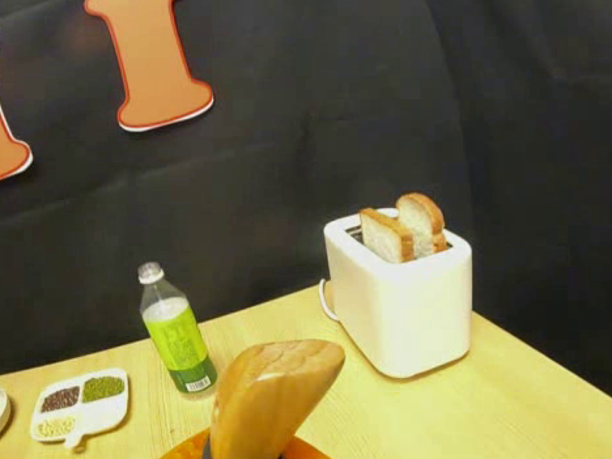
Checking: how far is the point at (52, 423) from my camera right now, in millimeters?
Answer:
451 millimeters.
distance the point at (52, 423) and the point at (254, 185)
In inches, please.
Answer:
21.9 inches.
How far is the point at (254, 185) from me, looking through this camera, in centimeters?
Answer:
73.1 centimeters.
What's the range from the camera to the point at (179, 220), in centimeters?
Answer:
70.3 centimeters.
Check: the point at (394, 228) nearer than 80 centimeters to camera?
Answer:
Yes.
